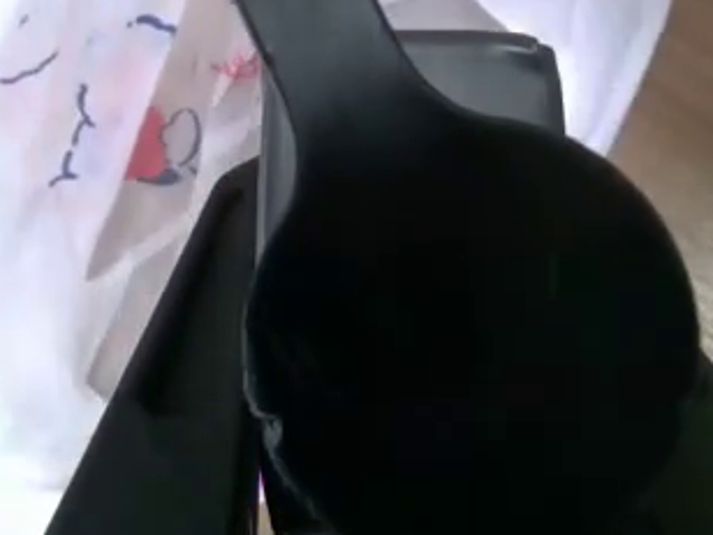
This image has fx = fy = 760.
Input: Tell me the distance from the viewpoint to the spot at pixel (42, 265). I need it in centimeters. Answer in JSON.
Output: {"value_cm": 29.9}
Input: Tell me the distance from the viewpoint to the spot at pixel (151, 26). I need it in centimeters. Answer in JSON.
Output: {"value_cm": 30.1}
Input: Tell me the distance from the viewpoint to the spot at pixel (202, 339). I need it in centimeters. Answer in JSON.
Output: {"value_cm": 9.4}
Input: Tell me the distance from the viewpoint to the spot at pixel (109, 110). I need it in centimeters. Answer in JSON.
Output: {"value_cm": 30.5}
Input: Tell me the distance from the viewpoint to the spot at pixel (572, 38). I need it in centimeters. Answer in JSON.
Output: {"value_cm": 23.0}
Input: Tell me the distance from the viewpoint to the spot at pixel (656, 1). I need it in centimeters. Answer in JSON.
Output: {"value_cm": 22.2}
